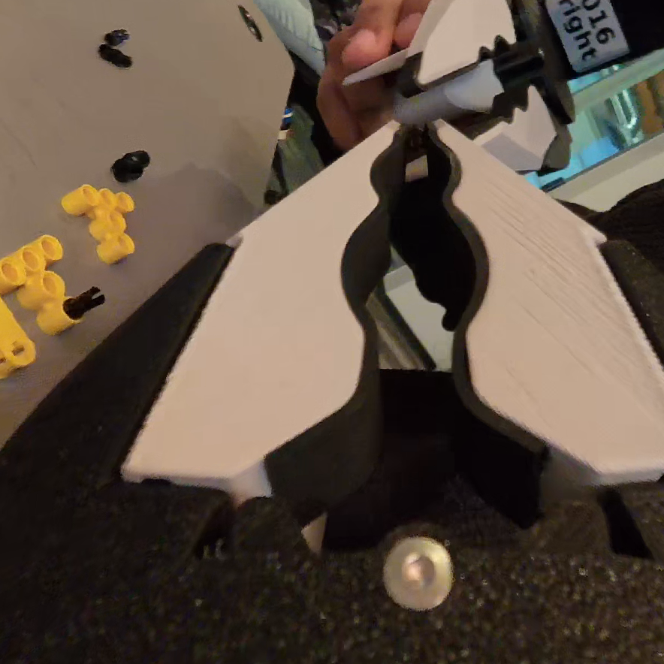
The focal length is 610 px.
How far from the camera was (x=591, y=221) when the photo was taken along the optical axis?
0.39 metres

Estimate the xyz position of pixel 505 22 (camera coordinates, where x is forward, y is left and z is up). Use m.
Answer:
(0.205, -0.066, 0.119)

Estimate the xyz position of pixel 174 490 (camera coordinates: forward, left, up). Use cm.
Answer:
(7.1, 1.5, -1.5)

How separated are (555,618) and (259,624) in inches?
0.94

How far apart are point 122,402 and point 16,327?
0.288 feet

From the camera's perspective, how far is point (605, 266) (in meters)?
0.09

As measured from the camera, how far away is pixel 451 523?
0.22m

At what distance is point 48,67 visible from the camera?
213 millimetres

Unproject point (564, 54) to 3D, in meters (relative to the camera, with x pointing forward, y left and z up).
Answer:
(0.260, -0.114, 0.135)

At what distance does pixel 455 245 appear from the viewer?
100 mm

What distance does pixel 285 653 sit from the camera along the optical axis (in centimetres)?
5.5

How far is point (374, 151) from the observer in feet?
0.38

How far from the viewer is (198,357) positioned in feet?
0.27

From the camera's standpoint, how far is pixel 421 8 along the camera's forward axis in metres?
0.22
